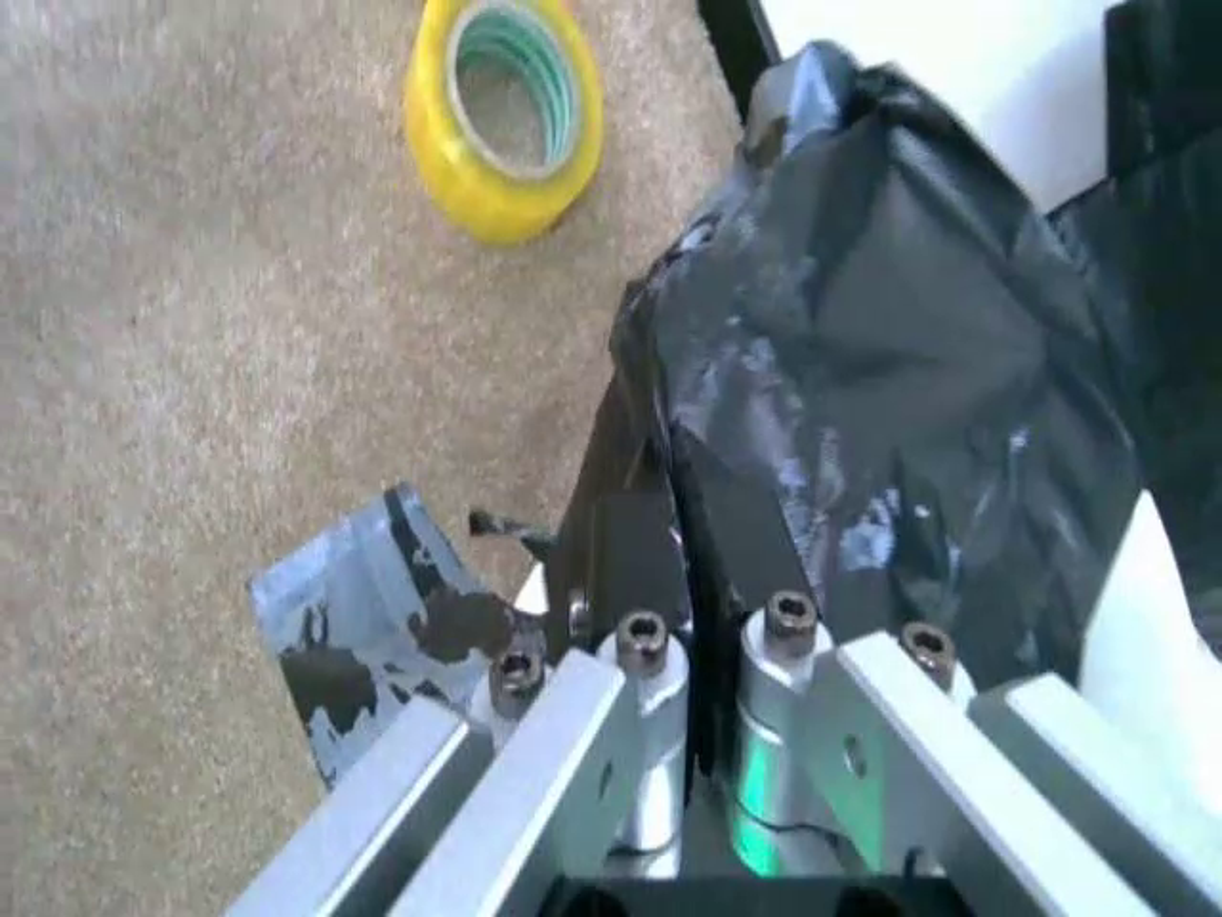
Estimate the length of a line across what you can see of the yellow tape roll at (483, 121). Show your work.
Real size ≈ 12.8 cm
Edges: (405, 121), (602, 121)
Size in the image = 602 - 405 = 197 px
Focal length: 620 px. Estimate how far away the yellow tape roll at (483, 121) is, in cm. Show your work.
Depth = focal length * real size / size in the image = 620 * 12.8 / 197 = 40.3 cm
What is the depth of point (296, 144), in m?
0.356
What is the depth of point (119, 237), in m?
0.312
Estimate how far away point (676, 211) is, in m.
0.493
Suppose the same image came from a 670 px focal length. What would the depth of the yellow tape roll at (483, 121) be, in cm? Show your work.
Depth = focal length * real size / size in the image = 670 * 12.8 / 197 = 43.5 cm
